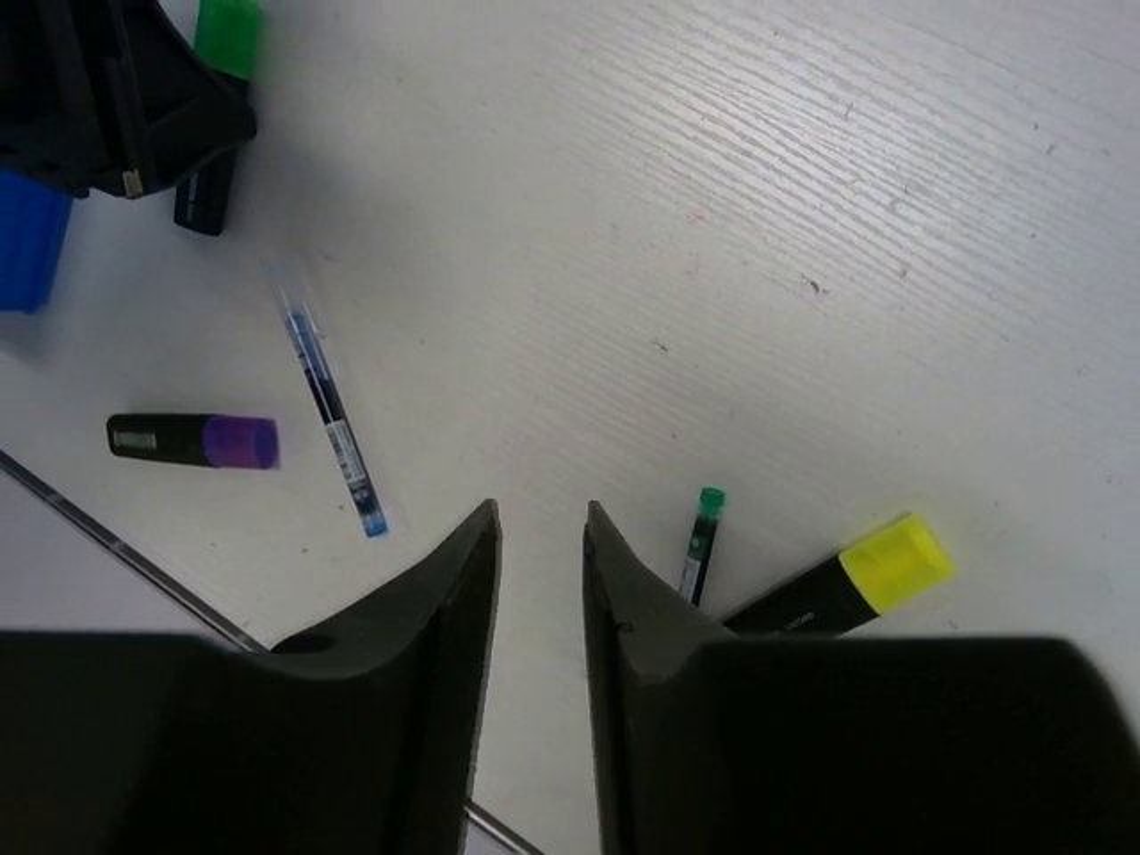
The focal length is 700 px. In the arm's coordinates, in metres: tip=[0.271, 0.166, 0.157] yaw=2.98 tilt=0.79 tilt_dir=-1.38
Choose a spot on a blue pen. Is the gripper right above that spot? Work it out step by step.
Blue pen: at (287, 280)
Where the gripper would land: (670, 426)
Gap right in the image ≈ -0.184 m
Gap up in the image ≈ 0.060 m
Image right, in the arm's axes = (cos(yaw), sin(yaw)) = (cos(2.98), sin(2.98)) = (-0.987, 0.161)
Image up, in the arm's axes = (-sin(yaw), cos(yaw)) = (-0.161, -0.987)
Move = gap right × image right + gap up × image up = -0.184 × (-0.987, 0.161) + 0.060 × (-0.161, -0.987) = (0.172, -0.089) m
Target = tip + move = (0.271, 0.166) + (0.172, -0.089) = (0.443, 0.077) m
Distance to move = √(0.172² + (-0.089)²) = 0.194 m
Lined up (within 0.02 m)? 0.194 ≥ 0.02, so no
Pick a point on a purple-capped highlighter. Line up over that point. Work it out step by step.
Purple-capped highlighter: at (196, 440)
Where the gripper would land: (670, 426)
Gap right in the image ≈ -0.233 m
Gap up in the image ≈ -0.018 m
Image right, in the arm's axes = (cos(yaw), sin(yaw)) = (cos(2.98), sin(2.98)) = (-0.987, 0.161)
Image up, in the arm's axes = (-sin(yaw), cos(yaw)) = (-0.161, -0.987)
Move = gap right × image right + gap up × image up = -0.233 × (-0.987, 0.161) + (-0.018) × (-0.161, -0.987) = (0.233, -0.020) m
Target = tip + move = (0.271, 0.166) + (0.233, -0.020) = (0.504, 0.146) m
Distance to move = √(0.233² + (-0.020)²) = 0.234 m
Lined up before moving (within 0.02 m)? 0.234 ≥ 0.02, so no
